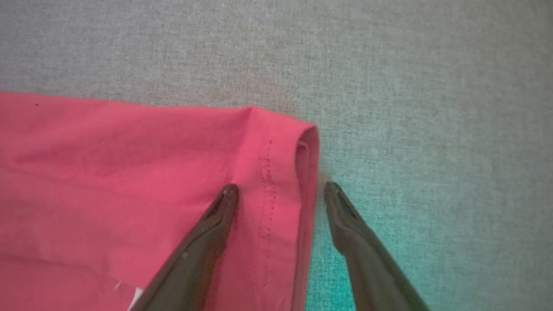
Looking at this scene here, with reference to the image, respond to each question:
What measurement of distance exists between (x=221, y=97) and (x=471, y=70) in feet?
0.42

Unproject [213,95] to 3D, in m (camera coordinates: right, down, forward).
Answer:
(-0.030, -0.029, 0.107)

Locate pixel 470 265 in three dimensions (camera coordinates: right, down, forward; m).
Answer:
(0.094, 0.053, 0.098)

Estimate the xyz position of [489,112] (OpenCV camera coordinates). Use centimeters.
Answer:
(10.9, -2.2, 10.9)

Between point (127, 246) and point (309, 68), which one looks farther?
point (309, 68)

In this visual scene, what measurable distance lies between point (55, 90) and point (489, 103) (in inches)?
8.72

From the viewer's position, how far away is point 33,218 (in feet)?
0.28

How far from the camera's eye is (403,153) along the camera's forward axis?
104 mm

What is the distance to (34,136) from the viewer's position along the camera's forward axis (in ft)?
0.32

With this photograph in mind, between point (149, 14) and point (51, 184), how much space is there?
9.4 centimetres

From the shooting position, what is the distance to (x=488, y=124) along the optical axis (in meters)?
0.11

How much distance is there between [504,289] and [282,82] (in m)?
0.15

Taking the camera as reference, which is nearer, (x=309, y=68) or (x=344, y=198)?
(x=344, y=198)

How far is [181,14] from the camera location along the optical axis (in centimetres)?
11.4

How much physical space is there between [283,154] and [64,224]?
0.313 feet

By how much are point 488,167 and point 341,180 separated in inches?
2.96

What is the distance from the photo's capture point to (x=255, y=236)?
91 millimetres

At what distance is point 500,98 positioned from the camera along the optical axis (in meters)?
0.11

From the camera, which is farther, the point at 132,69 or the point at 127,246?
the point at 132,69

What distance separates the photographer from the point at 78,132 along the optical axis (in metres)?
0.10

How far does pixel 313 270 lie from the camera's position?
0.10m
